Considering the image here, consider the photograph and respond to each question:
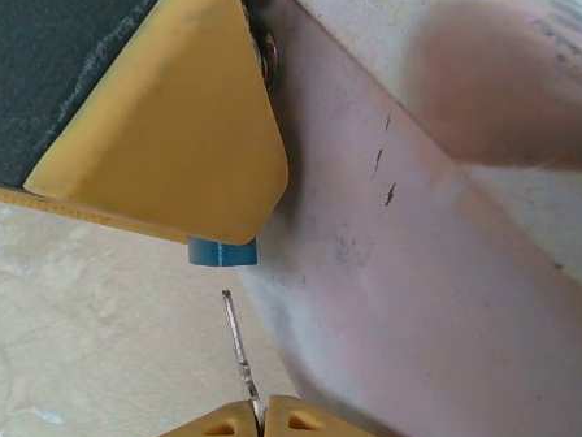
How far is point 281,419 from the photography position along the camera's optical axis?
8.2 cm

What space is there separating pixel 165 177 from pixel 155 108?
10mm

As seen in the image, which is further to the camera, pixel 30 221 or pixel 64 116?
pixel 30 221

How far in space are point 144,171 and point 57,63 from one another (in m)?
0.017

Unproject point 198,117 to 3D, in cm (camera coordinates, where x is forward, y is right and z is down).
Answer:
(7.0, -1.3, -1.4)

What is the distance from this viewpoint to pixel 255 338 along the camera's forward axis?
0.619 feet

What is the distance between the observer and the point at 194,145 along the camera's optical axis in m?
0.071

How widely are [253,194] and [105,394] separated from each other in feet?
0.443

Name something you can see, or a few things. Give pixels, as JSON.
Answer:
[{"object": "padlock", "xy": [222, 254]}, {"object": "key", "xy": [239, 351]}]

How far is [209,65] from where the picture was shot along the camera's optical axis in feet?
0.220

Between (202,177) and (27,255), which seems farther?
(27,255)

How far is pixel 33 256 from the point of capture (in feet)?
0.726

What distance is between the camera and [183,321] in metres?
0.196

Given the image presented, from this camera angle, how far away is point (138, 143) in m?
0.064

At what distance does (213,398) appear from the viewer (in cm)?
17.8

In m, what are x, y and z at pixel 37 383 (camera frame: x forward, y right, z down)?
(0.188, -0.098, 0.063)
